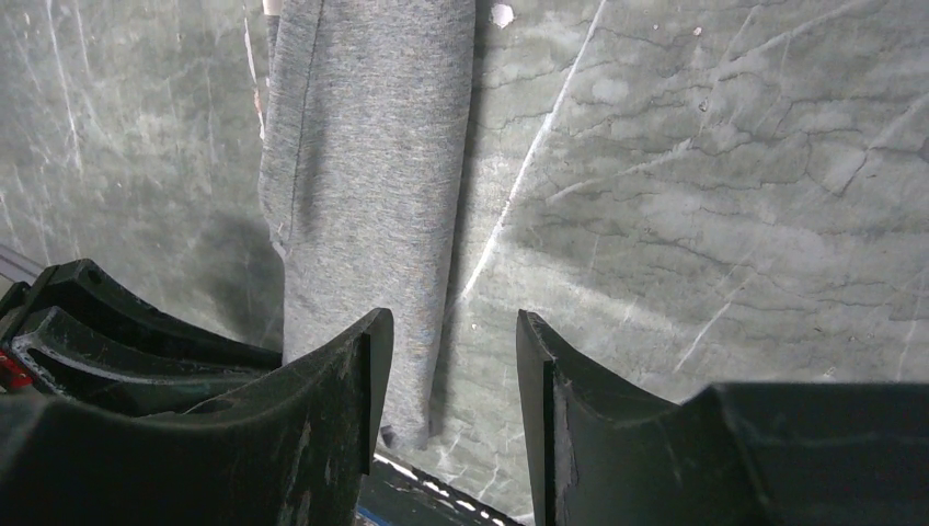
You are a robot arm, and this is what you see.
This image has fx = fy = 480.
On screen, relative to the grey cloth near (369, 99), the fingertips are lower.
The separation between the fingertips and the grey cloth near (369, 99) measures 0.084 m.
